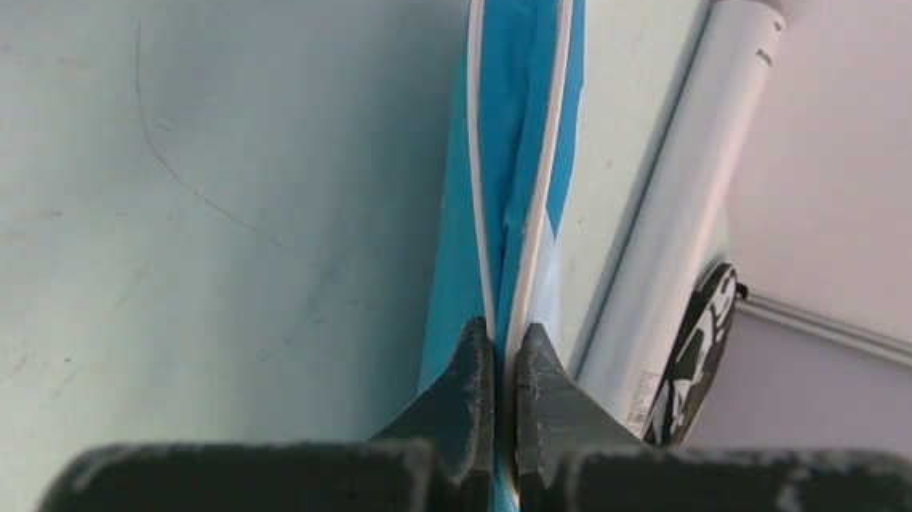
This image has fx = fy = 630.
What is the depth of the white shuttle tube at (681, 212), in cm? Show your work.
Physical size ~ 6.3 cm
Edge pixels: (644, 198), (714, 224)
Apparent size = sqrt((714 - 644)**2 + (224 - 198)**2) = 75 px
Depth = focal length * physical size / apparent size = 630 * 6.3 / 75 = 52.9 cm
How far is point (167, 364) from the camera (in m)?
0.214
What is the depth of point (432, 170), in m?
0.301
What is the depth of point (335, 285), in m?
0.270
